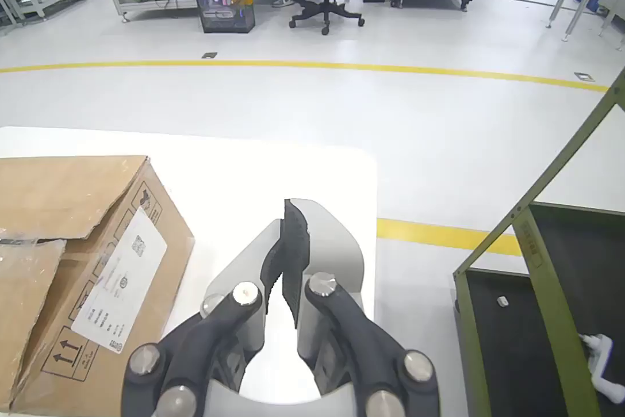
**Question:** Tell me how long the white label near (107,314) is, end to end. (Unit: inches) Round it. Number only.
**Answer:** 5

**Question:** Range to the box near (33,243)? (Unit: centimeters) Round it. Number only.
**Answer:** 23

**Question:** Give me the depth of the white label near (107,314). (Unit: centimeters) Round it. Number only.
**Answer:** 25

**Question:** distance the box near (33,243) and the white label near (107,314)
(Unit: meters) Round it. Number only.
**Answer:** 0.09

